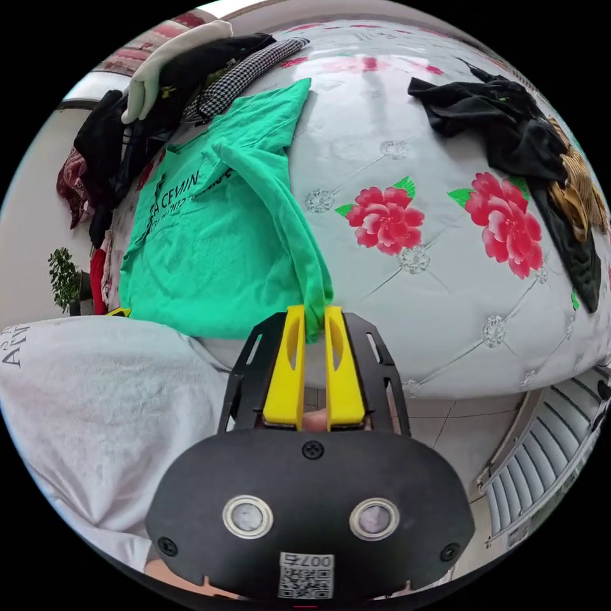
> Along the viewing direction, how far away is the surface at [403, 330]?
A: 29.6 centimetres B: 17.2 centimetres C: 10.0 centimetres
B
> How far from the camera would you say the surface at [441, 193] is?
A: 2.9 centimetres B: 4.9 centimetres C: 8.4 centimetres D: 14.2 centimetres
D
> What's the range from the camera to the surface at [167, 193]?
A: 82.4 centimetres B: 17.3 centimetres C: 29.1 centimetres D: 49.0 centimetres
C
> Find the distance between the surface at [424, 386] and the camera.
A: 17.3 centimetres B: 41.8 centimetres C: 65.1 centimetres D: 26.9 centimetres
A
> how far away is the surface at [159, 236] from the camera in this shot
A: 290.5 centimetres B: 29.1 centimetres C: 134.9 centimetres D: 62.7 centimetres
B
